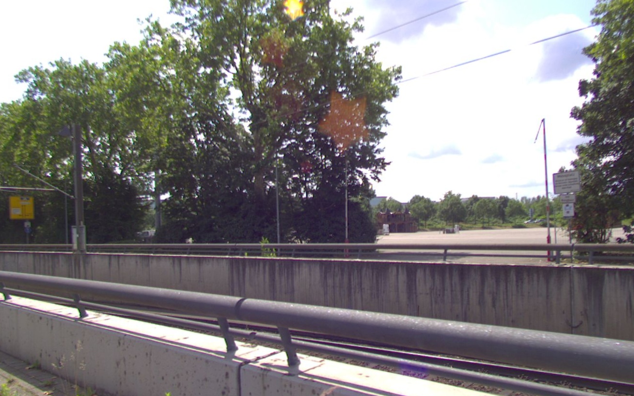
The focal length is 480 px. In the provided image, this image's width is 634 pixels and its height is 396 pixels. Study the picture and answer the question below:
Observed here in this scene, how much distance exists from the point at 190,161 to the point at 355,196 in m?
14.6

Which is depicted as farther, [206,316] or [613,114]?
[613,114]

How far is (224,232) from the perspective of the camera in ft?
107

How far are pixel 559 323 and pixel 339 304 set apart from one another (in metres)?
5.30

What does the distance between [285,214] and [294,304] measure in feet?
51.0

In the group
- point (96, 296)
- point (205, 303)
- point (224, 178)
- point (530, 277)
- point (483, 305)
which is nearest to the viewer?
point (530, 277)

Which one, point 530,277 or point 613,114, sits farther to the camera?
point 613,114

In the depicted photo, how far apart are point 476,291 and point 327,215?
1746 cm

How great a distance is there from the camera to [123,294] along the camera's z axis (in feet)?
66.2

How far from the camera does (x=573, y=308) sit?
873 centimetres

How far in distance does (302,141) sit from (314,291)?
45.5ft

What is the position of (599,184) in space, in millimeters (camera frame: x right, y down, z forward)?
(11149, -485, 18991)

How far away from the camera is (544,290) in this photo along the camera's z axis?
9.06 m

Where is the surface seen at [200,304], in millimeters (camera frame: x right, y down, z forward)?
(-4028, 3589, 16462)

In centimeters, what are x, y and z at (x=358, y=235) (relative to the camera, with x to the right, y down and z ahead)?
(230, 205, 2677)

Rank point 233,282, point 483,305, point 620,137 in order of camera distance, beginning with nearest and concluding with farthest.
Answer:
point 483,305 → point 233,282 → point 620,137

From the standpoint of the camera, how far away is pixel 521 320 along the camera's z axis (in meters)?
9.31

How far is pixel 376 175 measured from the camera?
27.7 meters

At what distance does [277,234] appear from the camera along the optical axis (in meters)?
28.4

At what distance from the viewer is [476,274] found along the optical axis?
32.6ft

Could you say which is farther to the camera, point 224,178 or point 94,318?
point 224,178

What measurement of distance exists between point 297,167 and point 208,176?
1272 centimetres

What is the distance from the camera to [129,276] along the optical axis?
1988 cm
